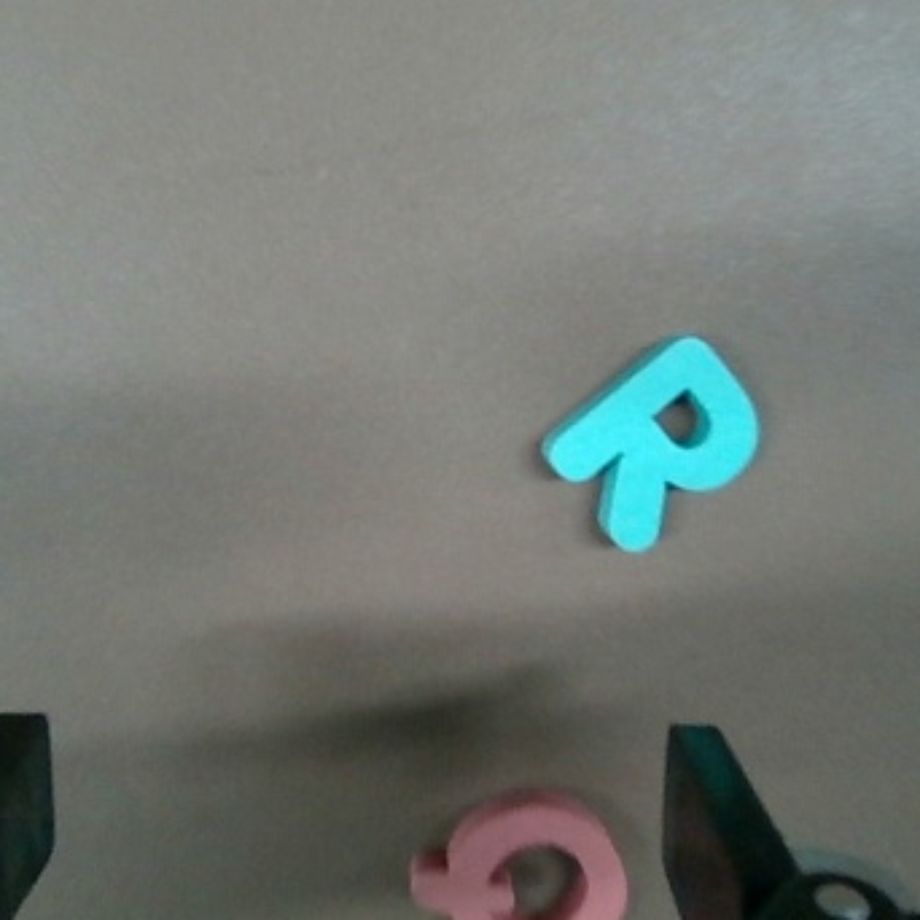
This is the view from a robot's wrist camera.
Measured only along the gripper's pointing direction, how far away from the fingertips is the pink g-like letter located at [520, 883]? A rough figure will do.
3 centimetres
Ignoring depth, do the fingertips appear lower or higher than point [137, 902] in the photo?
higher
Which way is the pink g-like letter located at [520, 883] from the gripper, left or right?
right
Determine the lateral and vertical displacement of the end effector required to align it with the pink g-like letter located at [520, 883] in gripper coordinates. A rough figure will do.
right by 3 centimetres, then down by 3 centimetres
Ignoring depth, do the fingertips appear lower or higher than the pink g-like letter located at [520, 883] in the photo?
higher
